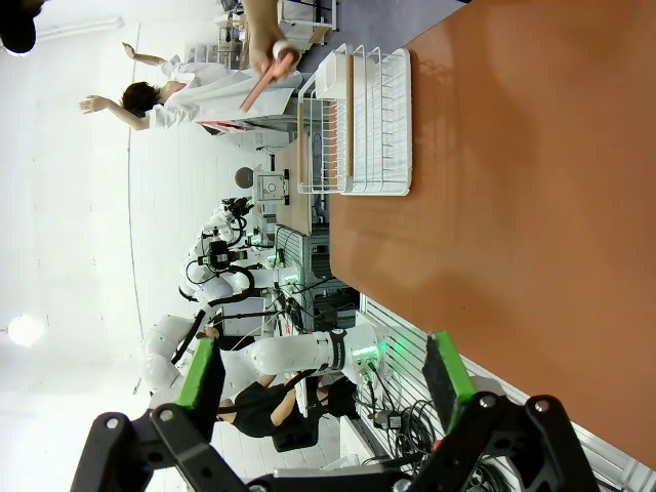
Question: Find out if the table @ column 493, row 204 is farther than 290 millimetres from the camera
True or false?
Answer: true

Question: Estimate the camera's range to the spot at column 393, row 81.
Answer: 78.5 centimetres

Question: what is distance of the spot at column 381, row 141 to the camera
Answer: 81.6 centimetres

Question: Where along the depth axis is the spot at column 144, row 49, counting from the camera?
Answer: 312.2 centimetres

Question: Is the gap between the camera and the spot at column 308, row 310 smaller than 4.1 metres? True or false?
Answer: true

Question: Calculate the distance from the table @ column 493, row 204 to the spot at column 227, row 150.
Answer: 347.4 centimetres

